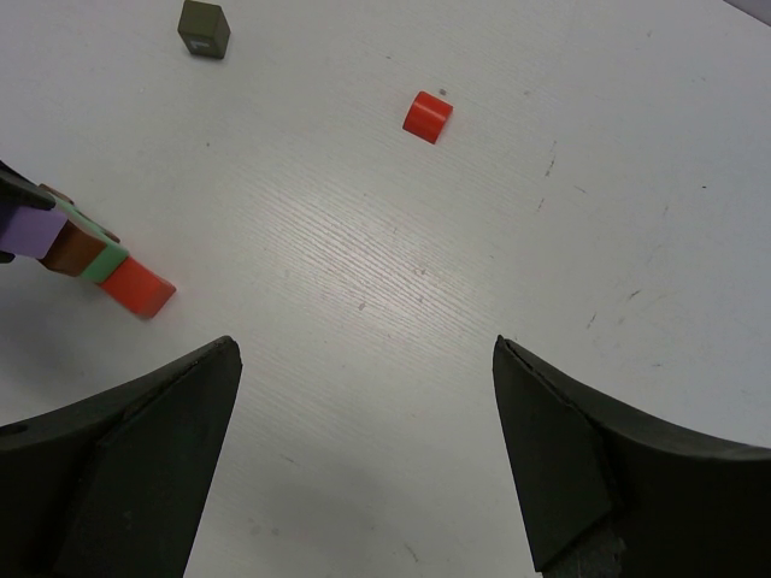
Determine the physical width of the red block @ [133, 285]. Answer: From the image, the width of the red block @ [133, 285] is estimated at 0.040 m.
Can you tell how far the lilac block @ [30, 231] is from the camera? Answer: The lilac block @ [30, 231] appears at a camera distance of 0.257 m.
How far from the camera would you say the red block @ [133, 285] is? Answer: Along the camera's viewing axis, the red block @ [133, 285] is 0.340 m out.
